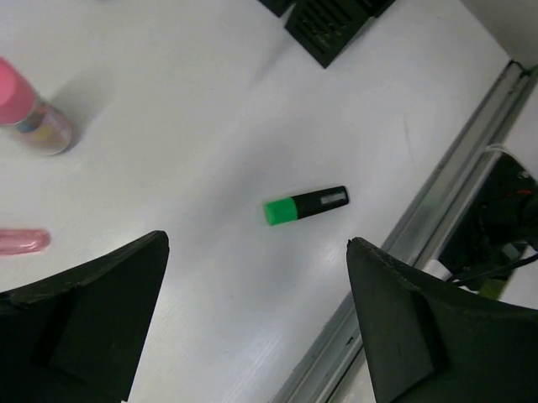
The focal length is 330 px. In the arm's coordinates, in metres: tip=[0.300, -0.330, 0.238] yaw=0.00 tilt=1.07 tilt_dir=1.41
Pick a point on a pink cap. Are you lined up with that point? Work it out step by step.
Pink cap: at (18, 96)
Where the gripper would land if it went straight down: (208, 250)
Error right in the picture ~ -0.146 m
Error up in the picture ~ 0.100 m
Picture right, in the arm's axes = (cos(yaw), sin(yaw)) = (cos(0.00), sin(0.00)) = (1.000, 0.000)
Picture up, in the arm's axes = (-sin(yaw), cos(yaw)) = (0.000, 1.000)
Move = error right * picture right + error up * picture up = -0.146 * (1.000, 0.000) + 0.100 * (0.000, 1.000) = (-0.146, 0.100) m
New position = tip + move = (0.300, -0.330) + (-0.146, 0.100) = (0.154, -0.230) m
Length of the move = sqrt((-0.146)**2 + 0.100**2) = 0.177 m
Lined up (within 0.02 m)? 0.177 >= 0.02, so no
